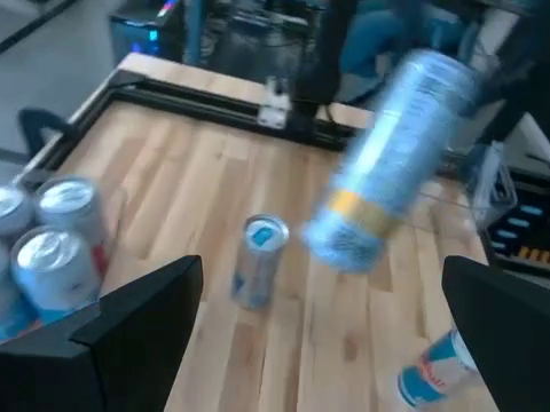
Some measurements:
**Sideways and up-down adjustment to point the claw at the silver soda can @ (x=56, y=275) (centimetres)? Use signs: + is right and down.**
-23.0, +11.8

**How far ahead, along the approach direction, is the silver soda can @ (x=56, y=275) from the gripper fingers (centimetres)?**
20.1

